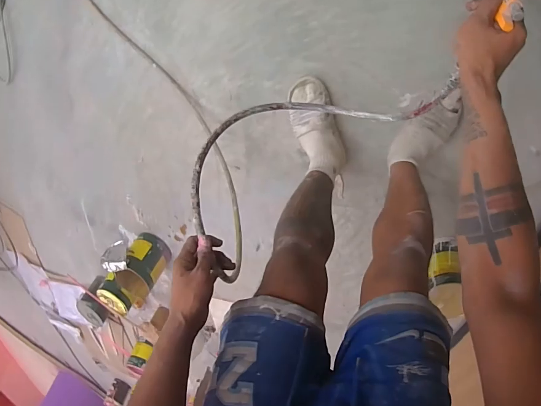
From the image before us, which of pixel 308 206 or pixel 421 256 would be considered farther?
pixel 308 206

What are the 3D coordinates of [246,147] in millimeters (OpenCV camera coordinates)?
(-71, -160, 1107)

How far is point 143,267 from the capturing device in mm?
1317

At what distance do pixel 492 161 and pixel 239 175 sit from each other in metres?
0.877

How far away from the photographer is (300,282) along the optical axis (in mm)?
585

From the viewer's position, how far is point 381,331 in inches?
19.43

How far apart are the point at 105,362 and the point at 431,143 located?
97.32 inches

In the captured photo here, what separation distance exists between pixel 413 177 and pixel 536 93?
1.374 feet

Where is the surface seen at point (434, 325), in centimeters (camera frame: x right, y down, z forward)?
(22.7, 18.5, 49.2)

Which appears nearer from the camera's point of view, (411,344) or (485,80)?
(485,80)

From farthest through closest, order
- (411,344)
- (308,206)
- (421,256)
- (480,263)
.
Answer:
(308,206) > (421,256) > (411,344) > (480,263)

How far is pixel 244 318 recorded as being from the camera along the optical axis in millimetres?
548

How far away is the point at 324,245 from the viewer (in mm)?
737

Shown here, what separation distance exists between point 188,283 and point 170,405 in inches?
6.70

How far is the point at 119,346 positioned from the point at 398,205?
202.6cm

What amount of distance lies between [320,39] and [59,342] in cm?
276.4

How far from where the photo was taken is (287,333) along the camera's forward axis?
52.5 cm

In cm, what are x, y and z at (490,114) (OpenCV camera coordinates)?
(24.1, -9.6, 35.9)

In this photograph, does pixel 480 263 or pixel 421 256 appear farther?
pixel 421 256

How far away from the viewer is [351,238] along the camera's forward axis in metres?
1.167

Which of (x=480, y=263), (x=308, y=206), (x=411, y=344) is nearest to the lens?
(x=480, y=263)

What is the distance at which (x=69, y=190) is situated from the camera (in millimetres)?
1419

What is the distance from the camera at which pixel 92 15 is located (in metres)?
0.972
